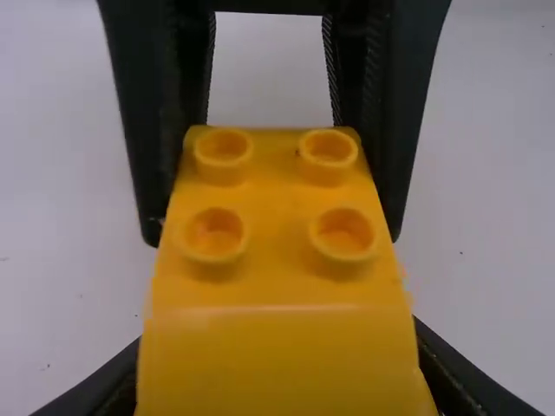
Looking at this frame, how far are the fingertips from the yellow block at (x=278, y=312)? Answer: 55 millimetres
